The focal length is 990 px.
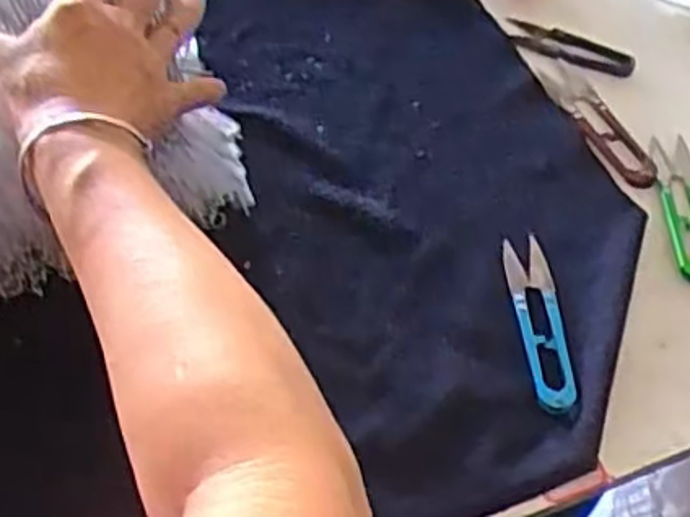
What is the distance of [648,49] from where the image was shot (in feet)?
2.435

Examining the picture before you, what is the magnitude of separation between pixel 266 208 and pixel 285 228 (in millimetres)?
19

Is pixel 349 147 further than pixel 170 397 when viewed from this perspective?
Yes

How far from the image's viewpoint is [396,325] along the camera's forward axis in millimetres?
591

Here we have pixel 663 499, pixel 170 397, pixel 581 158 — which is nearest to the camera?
pixel 170 397

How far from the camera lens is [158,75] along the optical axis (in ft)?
1.623

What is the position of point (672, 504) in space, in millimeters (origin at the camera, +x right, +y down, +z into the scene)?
(241, 181, 730)

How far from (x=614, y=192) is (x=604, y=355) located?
12.5 centimetres

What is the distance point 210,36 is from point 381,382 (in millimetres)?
306

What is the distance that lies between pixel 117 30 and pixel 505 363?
28.4cm

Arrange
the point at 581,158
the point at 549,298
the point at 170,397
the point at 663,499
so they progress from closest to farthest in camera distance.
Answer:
the point at 170,397, the point at 549,298, the point at 581,158, the point at 663,499

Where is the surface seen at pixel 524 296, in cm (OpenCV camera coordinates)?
(10.9, 2.3, 60.1)

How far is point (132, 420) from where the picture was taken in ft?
1.113

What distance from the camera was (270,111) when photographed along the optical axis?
70.4 cm

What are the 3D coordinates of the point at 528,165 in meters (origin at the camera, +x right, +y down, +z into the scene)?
(0.122, -0.062, 0.658)

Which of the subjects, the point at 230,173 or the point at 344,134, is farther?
the point at 344,134

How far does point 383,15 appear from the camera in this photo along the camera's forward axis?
764mm

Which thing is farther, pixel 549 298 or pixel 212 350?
pixel 549 298

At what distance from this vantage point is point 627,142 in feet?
2.215

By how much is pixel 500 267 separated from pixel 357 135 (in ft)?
0.467

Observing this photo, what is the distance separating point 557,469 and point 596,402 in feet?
0.169

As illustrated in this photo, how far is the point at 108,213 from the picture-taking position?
15.50 inches

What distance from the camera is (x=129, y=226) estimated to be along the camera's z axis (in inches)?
15.28
